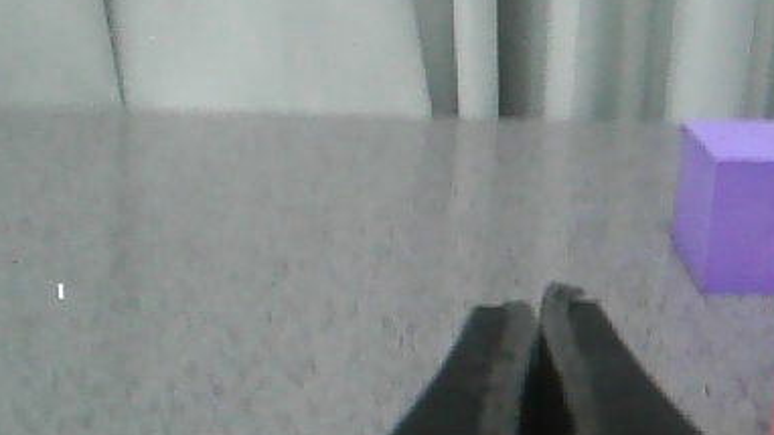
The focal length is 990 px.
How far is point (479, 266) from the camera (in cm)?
42.4
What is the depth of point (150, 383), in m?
0.326
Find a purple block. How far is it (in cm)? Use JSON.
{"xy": [766, 191], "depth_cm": 39.3}
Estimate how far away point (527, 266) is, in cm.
42.6
